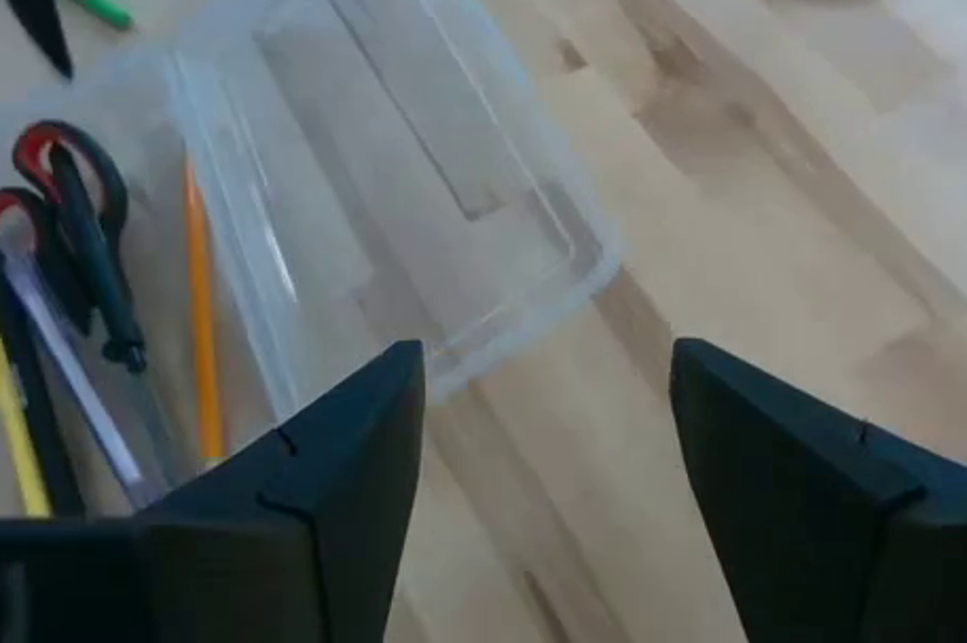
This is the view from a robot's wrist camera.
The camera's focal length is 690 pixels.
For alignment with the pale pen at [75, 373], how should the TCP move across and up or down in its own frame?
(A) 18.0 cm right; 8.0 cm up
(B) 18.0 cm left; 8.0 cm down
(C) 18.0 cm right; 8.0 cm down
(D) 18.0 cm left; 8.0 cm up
B
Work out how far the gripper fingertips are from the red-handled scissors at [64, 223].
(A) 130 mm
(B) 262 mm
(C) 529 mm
B
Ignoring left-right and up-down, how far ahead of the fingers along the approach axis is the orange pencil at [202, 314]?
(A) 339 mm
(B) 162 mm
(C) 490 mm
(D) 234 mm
B
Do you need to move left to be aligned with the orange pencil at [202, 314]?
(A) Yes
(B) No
A
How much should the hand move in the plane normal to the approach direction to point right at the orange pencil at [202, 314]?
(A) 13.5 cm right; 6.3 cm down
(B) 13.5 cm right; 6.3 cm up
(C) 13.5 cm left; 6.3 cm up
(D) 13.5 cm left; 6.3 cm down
D
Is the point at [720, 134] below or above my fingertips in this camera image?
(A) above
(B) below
A
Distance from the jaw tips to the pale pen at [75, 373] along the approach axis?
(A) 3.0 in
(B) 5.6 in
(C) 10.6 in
B
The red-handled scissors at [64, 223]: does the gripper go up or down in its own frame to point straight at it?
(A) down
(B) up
A
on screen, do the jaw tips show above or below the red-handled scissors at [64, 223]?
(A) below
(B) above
A
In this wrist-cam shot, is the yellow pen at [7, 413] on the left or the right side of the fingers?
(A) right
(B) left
B
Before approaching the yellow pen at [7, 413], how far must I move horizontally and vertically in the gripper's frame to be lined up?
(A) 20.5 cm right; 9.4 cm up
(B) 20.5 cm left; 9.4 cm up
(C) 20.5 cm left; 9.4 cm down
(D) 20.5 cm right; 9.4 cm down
C
